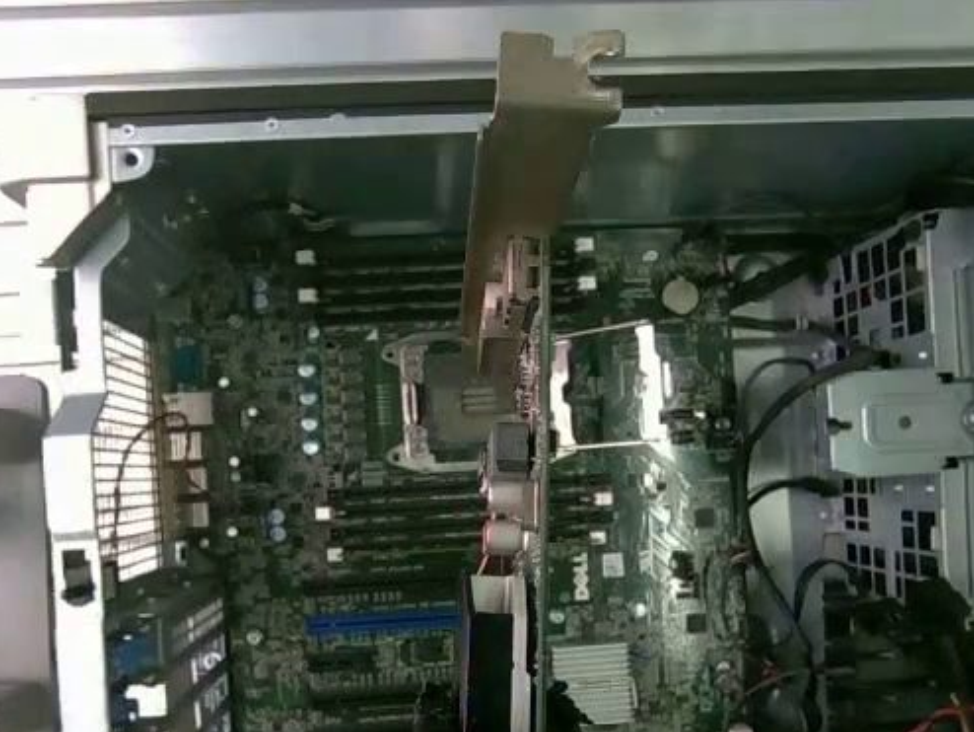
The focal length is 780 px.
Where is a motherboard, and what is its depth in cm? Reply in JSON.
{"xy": [328, 486], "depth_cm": 42.2}
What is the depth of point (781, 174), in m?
0.349
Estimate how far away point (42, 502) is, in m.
0.430
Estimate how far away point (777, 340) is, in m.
0.444
